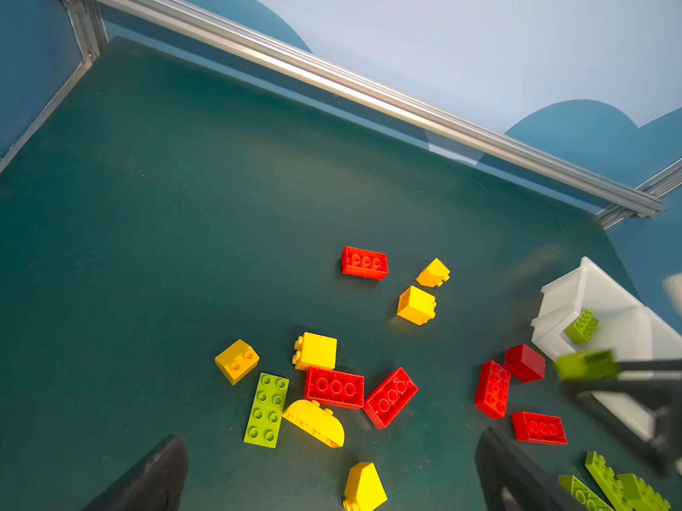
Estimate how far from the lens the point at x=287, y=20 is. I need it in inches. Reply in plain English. The estimated depth of the point at x=287, y=20 from the camera is 19.0 in.
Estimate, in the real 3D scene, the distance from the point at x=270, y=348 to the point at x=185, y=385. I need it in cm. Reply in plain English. The actual distance between the point at x=270, y=348 and the point at x=185, y=385 is close to 9.0 cm.
